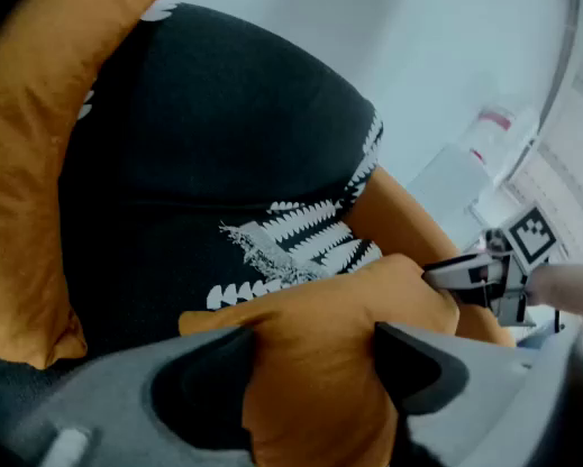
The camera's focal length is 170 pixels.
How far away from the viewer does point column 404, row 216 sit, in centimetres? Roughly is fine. About 33 cm.
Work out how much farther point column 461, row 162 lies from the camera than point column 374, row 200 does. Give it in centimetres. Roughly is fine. About 16 cm.
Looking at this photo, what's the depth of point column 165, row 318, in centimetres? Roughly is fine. About 14 cm.
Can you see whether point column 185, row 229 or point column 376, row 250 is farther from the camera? Point column 376, row 250.
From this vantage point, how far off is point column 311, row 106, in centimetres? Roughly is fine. About 25 cm.
